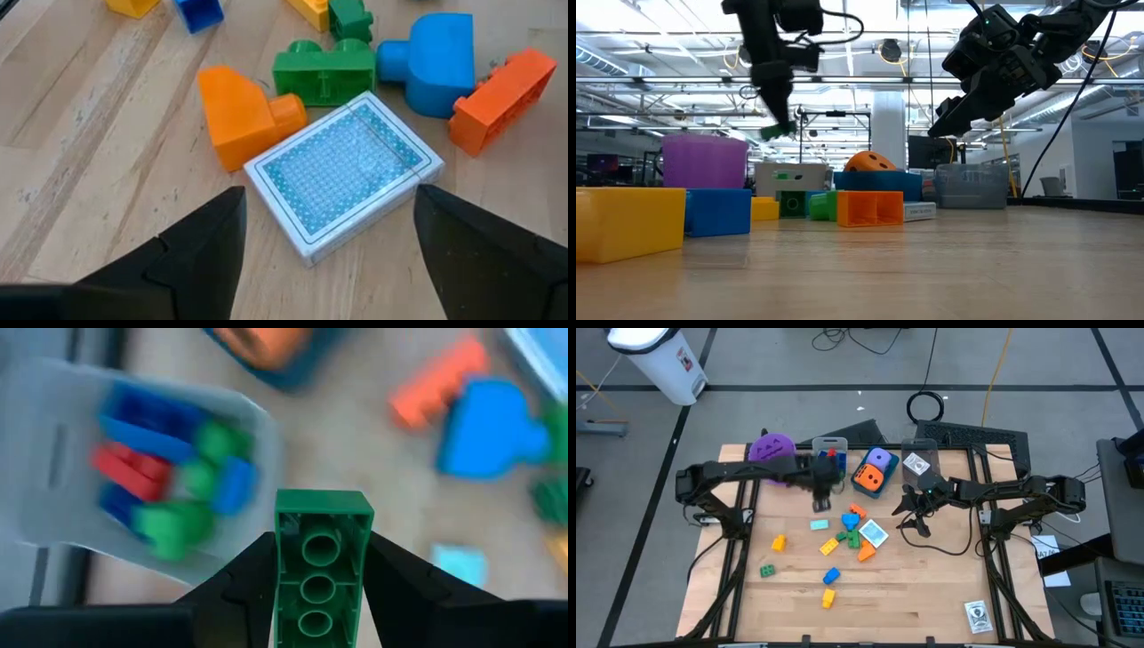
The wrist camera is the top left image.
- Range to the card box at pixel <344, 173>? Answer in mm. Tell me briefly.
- The z-distance from the camera to the card box at pixel <344, 173> is 219 millimetres.
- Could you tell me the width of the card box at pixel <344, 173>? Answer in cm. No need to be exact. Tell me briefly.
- For the card box at pixel <344, 173>, the width is 9 centimetres.
